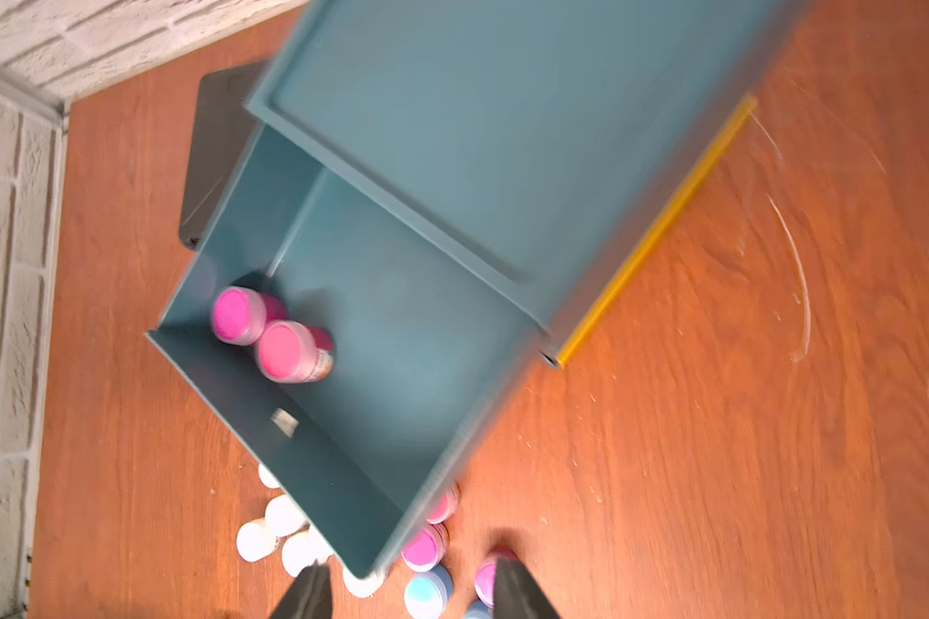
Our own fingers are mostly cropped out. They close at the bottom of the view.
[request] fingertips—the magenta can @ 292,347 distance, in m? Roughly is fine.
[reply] 0.18 m.
